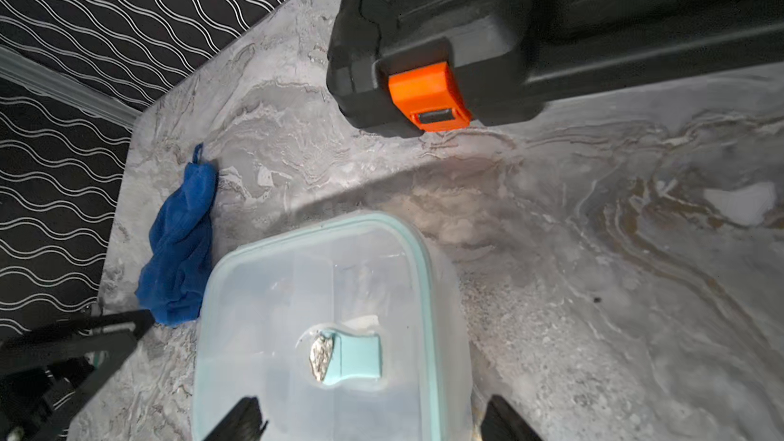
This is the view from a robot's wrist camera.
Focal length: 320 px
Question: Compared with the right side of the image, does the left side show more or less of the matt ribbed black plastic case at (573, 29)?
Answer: Less

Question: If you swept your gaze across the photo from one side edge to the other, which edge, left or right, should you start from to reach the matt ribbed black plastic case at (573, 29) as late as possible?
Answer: Left

